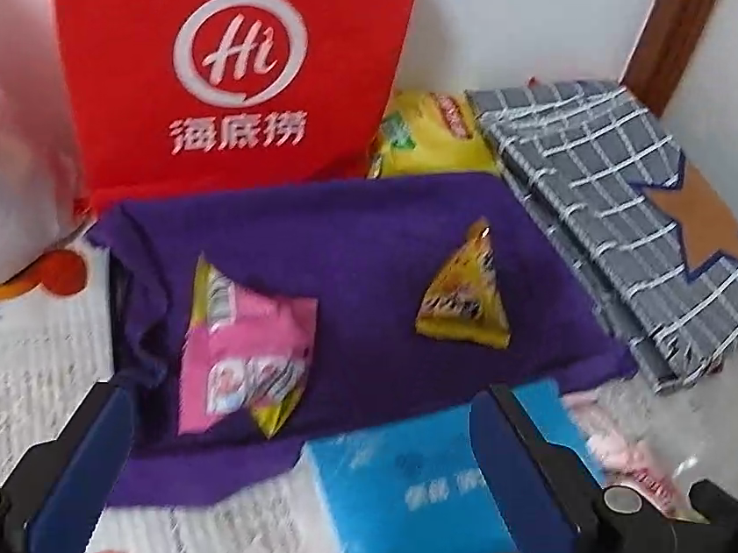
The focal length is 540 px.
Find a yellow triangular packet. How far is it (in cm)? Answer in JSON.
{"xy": [465, 299], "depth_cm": 35.7}
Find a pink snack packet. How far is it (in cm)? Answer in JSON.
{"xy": [246, 365], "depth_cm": 27.6}
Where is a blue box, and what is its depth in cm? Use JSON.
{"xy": [417, 492], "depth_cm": 23.4}
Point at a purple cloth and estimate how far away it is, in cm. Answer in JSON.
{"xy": [364, 264], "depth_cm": 41.0}
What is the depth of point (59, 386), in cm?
31.5
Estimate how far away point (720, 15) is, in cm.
48.0
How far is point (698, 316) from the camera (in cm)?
37.2
